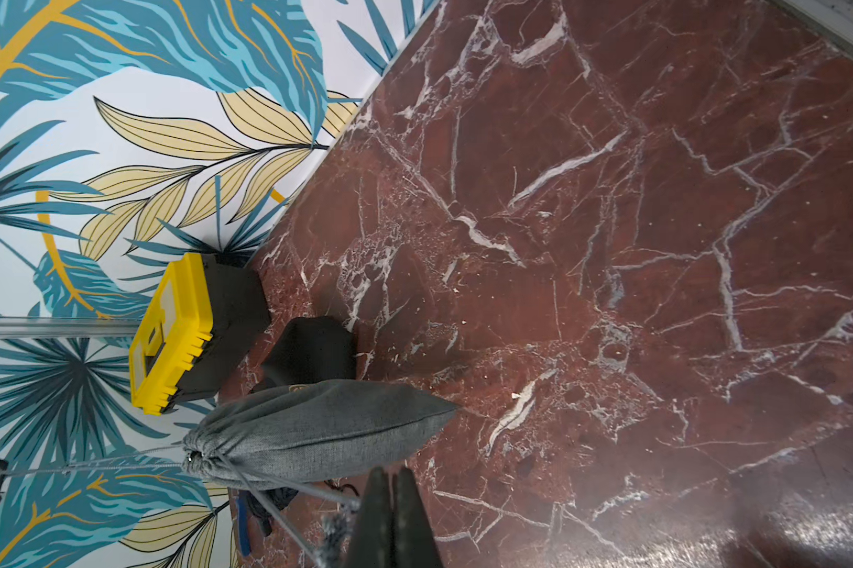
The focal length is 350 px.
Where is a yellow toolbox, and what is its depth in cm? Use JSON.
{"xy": [207, 312], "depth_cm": 65.7}
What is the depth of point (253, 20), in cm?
50.3
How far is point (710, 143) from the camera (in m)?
0.309
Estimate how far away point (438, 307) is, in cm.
48.3
